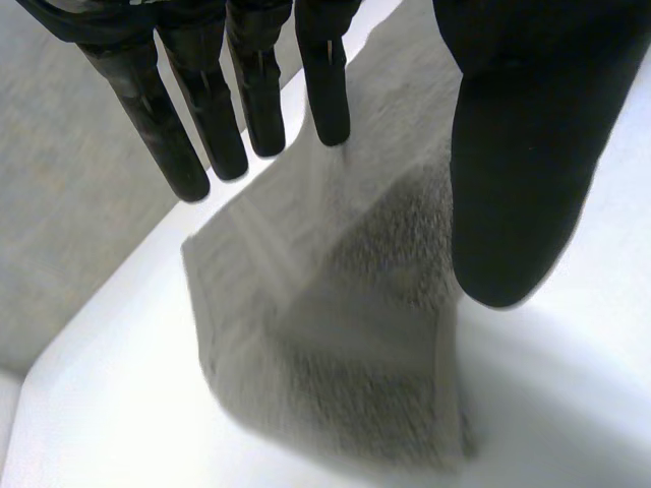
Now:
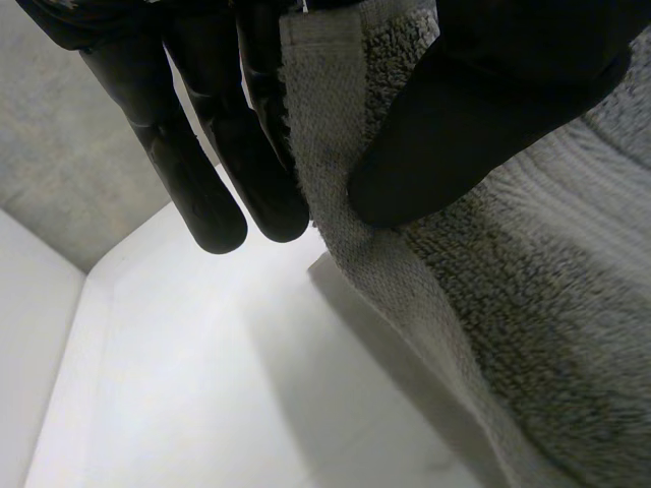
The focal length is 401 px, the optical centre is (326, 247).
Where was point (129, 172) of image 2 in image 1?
[51, 267]
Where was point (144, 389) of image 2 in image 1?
out of view
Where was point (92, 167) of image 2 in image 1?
[9, 270]
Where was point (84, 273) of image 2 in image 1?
[20, 382]
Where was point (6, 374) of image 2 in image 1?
out of view
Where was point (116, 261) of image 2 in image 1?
[51, 361]
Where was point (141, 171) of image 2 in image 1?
[64, 263]
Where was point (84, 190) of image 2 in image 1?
[5, 295]
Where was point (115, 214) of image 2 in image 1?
[43, 311]
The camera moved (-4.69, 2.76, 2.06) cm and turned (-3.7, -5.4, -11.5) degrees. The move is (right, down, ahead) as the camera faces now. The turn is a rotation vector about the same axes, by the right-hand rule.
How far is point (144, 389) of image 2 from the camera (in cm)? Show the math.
Match in image 1: out of view, so can't triangulate
Depth ≈ 29.1 cm
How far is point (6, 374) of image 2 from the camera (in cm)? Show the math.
Match in image 1: out of view, so can't triangulate
Depth ≈ 35.6 cm
